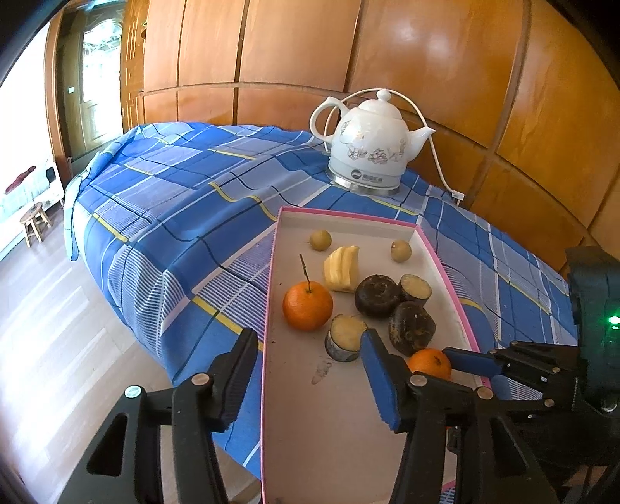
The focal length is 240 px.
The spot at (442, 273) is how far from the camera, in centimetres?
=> Close to 23.8 centimetres.
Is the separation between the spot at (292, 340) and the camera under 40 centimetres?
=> yes
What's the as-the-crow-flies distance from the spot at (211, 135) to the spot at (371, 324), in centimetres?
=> 66.3 centimetres
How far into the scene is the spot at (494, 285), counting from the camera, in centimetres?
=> I'd say 29.2 centimetres.
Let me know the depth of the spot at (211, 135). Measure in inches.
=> It's 22.4 inches away.
